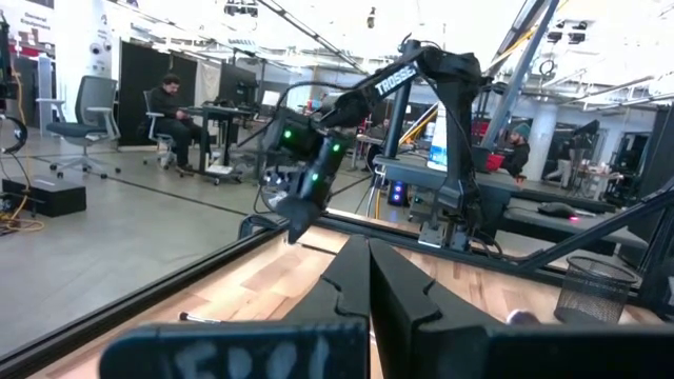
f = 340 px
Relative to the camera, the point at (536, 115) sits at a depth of 342.7 cm.
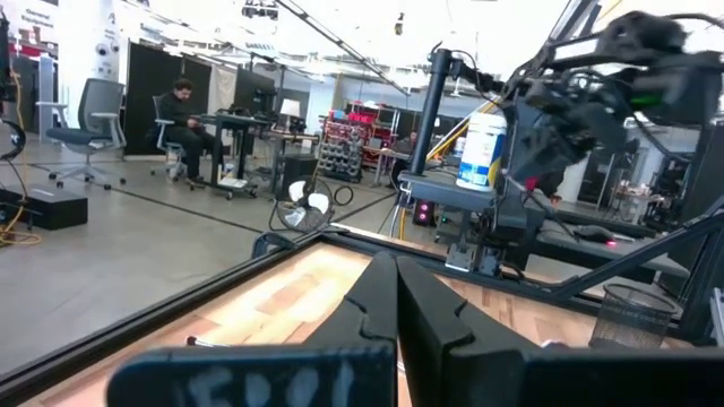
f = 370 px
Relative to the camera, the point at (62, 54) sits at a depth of 340.1 cm.
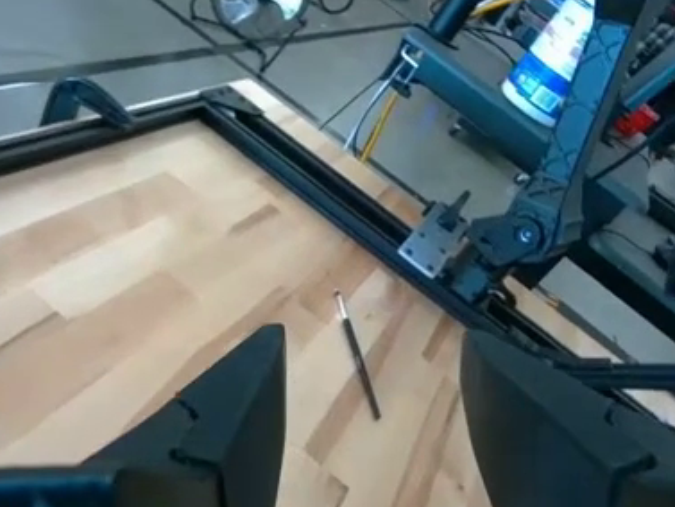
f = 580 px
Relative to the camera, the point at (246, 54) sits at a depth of 312.7 cm.
